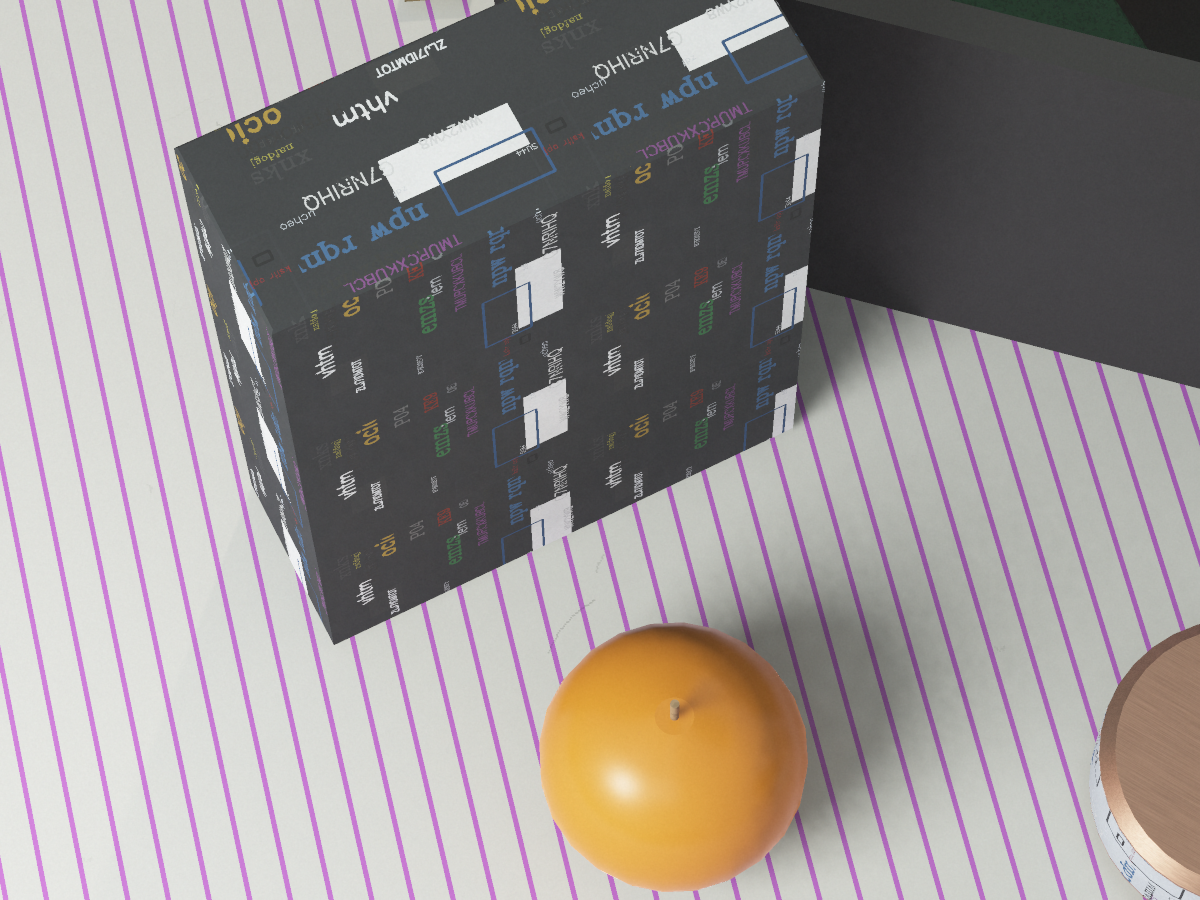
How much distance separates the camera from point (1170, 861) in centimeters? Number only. 109.0
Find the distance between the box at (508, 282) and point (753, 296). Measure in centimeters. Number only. 10.6
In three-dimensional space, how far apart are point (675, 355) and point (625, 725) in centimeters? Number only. 10.2
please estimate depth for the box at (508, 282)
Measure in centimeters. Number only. 99.3
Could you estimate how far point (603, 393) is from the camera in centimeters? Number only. 108.5
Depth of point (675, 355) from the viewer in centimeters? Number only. 108.6
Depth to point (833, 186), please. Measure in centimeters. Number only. 113.2
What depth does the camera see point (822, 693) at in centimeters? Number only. 114.6
